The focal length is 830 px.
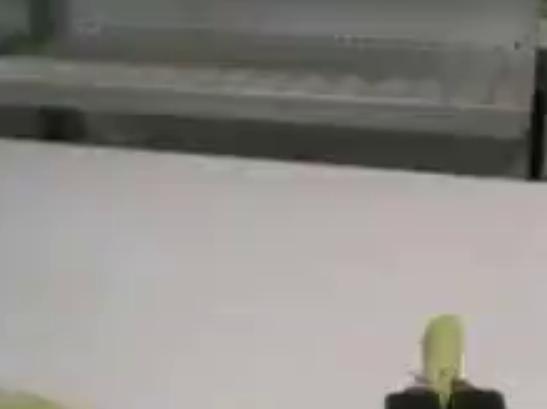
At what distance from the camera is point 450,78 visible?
1.226m

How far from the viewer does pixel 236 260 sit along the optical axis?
0.508 metres

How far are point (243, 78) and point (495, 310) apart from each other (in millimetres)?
875

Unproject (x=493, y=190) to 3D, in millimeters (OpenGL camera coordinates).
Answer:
(163, 10, -596)

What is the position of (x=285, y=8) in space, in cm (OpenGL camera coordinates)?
(2.8, 34.7, -150.3)

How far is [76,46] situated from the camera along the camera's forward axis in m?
1.531

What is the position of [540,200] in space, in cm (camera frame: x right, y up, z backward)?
(19.3, 0.3, -57.5)

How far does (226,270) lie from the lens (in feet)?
1.631

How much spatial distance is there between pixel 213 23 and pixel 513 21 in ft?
1.795

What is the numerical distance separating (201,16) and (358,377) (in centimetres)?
127.4

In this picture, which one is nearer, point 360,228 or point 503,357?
point 503,357

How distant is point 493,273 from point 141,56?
41.40 inches

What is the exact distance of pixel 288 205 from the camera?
591 millimetres

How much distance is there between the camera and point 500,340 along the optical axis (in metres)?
0.398

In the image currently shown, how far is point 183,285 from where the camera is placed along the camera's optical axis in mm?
483

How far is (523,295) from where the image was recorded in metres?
0.440

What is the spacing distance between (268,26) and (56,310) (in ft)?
3.727

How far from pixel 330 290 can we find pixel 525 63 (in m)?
0.942

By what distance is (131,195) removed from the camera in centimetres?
62.5
